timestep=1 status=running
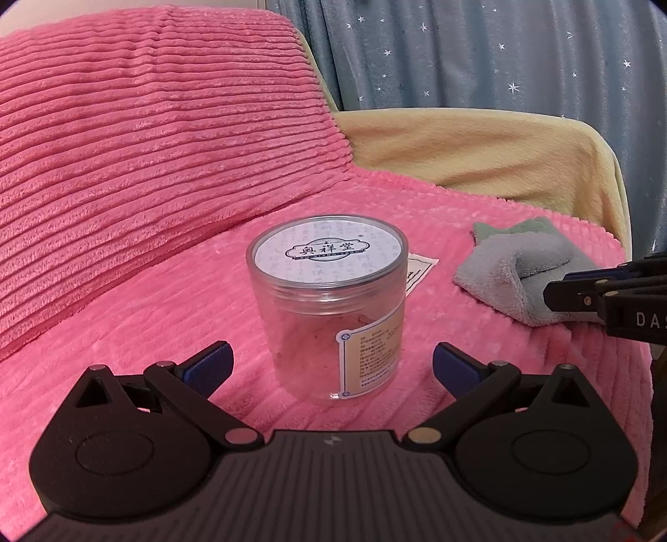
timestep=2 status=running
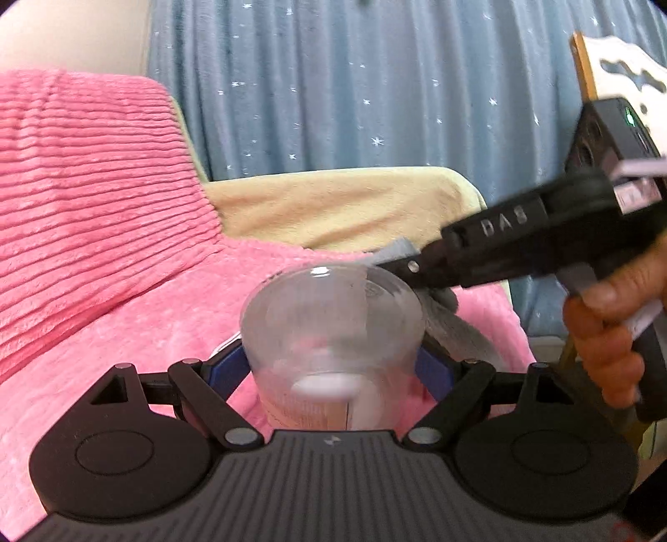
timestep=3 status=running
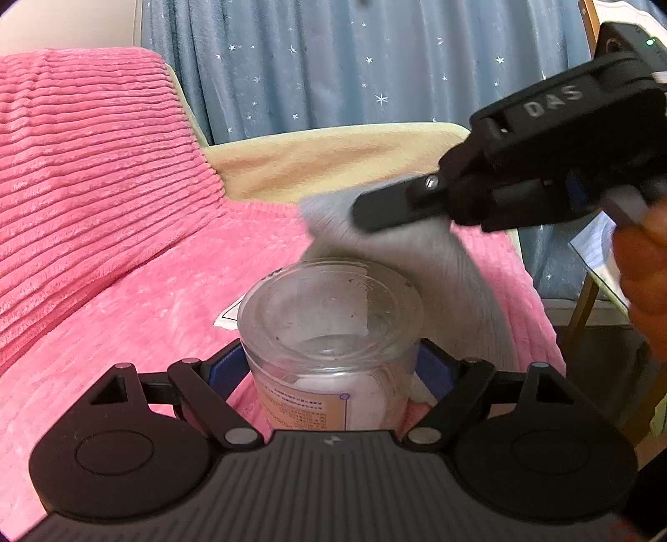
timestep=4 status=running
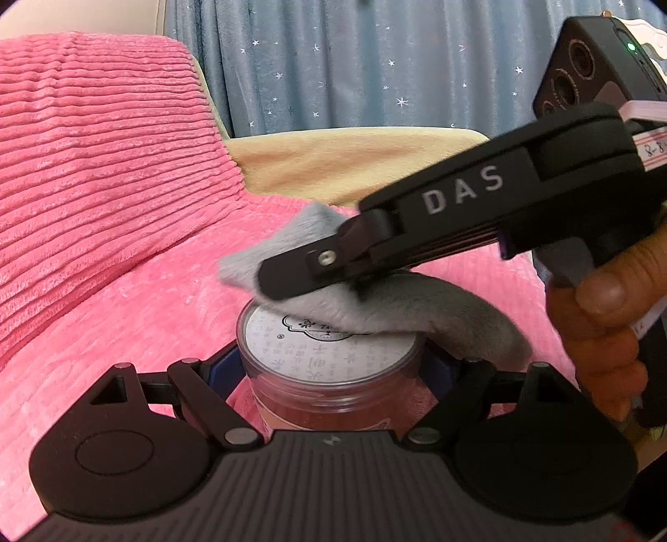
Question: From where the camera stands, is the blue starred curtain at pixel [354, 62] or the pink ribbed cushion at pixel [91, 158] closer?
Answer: The pink ribbed cushion

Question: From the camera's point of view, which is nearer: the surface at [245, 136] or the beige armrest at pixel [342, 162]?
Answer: The beige armrest at pixel [342, 162]

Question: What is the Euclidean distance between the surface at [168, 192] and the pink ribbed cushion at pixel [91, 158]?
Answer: Roughly 14.9 cm

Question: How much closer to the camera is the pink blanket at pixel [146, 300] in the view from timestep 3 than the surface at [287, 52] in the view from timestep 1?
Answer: 17.8 cm

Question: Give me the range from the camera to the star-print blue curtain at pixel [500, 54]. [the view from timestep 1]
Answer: Roughly 50.3 cm

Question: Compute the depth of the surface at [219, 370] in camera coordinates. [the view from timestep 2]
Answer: Roughly 10.9 cm

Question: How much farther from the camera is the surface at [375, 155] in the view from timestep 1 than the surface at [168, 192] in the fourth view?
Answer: 16.6 cm

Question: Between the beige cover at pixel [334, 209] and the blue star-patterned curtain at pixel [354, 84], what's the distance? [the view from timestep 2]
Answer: Roughly 35.6 cm

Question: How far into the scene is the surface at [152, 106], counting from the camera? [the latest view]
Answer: Roughly 39.8 cm

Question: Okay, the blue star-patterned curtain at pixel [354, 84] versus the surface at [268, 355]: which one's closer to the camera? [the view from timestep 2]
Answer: The surface at [268, 355]

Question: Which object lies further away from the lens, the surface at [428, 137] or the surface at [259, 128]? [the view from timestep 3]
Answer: The surface at [259, 128]

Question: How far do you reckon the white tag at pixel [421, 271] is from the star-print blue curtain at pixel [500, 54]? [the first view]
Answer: Roughly 61.4 cm

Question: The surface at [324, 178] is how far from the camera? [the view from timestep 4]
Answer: Roughly 57.6 cm

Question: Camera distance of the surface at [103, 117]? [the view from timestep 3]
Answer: Roughly 33.7 cm

